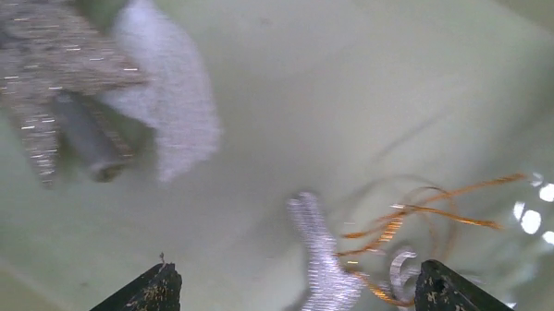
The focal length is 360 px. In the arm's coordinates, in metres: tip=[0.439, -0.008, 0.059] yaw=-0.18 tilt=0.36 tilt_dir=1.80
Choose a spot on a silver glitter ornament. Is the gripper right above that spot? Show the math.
Silver glitter ornament: at (54, 53)
Where the gripper would land: (314, 232)
Error right in the image ≈ -0.086 m
Error up in the image ≈ 0.067 m
Image right, in the arm's axes = (cos(yaw), sin(yaw)) = (cos(-0.18), sin(-0.18)) = (0.984, -0.179)
Image up, in the arm's axes = (-sin(yaw), cos(yaw)) = (0.179, 0.984)
Move = error right × image right + error up × image up = -0.086 × (0.984, -0.179) + 0.067 × (0.179, 0.984) = (-0.073, 0.081) m
Goal = tip + move = (0.439, -0.008) + (-0.073, 0.081) = (0.366, 0.073) m
Distance to move = √((-0.073)² + 0.081²) = 0.109 m
Lined up (within 0.02 m)? 0.109 ≥ 0.02, so no
